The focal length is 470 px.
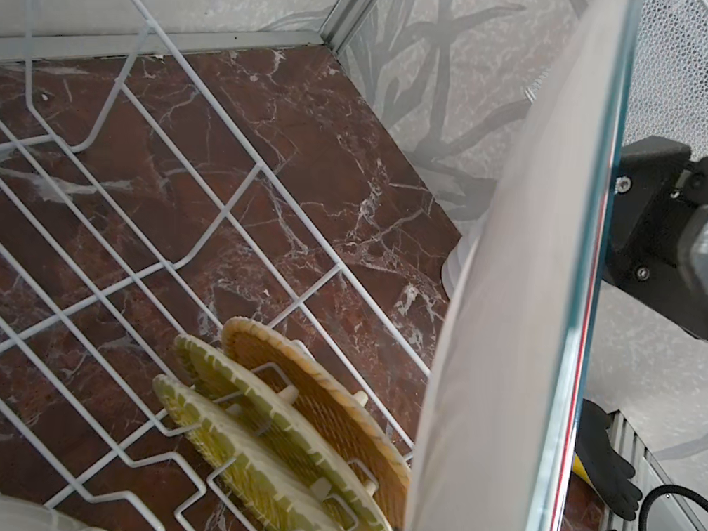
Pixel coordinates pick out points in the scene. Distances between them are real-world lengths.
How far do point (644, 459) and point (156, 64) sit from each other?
0.83 meters

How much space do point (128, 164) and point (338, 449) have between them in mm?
308

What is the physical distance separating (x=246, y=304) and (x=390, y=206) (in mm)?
264

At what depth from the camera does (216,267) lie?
428 mm

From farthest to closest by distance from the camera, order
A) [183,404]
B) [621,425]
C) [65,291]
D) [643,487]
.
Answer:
[621,425] > [643,487] > [65,291] > [183,404]

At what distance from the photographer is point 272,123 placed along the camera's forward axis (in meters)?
0.56

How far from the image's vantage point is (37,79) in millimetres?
419

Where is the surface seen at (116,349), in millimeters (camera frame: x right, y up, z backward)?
(-158, -55, -347)

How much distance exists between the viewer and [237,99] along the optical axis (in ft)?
1.80

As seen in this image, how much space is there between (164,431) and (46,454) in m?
0.06

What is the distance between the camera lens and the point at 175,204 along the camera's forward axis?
0.43 metres

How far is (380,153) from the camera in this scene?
2.183 ft

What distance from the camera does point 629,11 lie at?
0.07 metres

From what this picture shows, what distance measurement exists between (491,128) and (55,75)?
518 mm

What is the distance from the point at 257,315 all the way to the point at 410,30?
1.622ft

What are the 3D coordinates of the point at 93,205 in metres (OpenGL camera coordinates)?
(-0.191, 0.040, -0.391)

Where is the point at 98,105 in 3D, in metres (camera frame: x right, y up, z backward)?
(-0.208, 0.124, -0.441)

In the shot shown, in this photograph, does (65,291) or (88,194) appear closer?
(65,291)

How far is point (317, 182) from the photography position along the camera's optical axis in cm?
56.0

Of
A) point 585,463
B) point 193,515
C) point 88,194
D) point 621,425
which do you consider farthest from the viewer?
point 621,425

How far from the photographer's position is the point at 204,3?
1.876 ft

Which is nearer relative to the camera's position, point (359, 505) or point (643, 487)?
point (359, 505)
